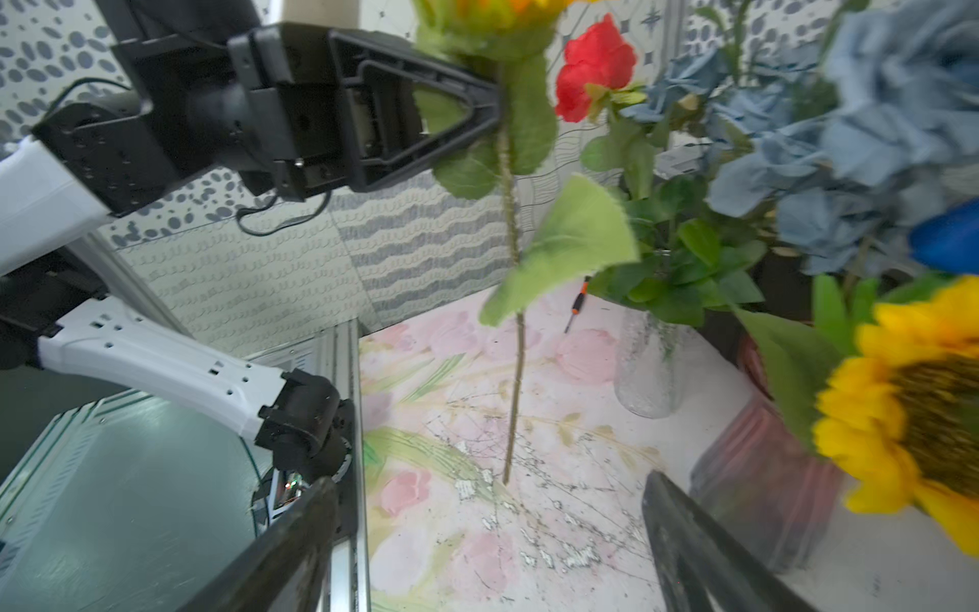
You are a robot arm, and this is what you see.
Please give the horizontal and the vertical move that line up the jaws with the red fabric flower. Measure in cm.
10.3 centimetres to the right; 13.4 centimetres up

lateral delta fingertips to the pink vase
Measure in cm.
21.7 centimetres to the right

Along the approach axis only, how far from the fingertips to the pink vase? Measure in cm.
11.6 centimetres

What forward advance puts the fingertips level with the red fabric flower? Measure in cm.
31.1 centimetres

